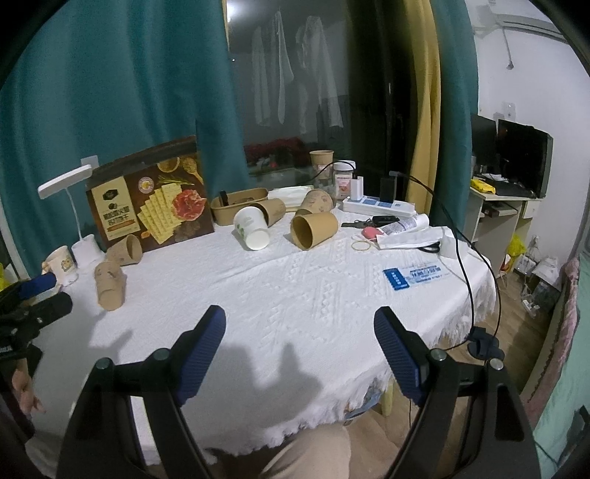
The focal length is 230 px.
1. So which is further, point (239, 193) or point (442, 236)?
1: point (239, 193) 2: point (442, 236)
1
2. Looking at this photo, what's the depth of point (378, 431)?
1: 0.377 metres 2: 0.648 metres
2
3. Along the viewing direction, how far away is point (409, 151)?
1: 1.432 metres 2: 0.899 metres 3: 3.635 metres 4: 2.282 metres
2
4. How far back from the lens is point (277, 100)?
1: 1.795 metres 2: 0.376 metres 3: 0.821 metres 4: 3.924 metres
3
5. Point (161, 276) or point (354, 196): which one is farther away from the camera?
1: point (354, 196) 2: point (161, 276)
1
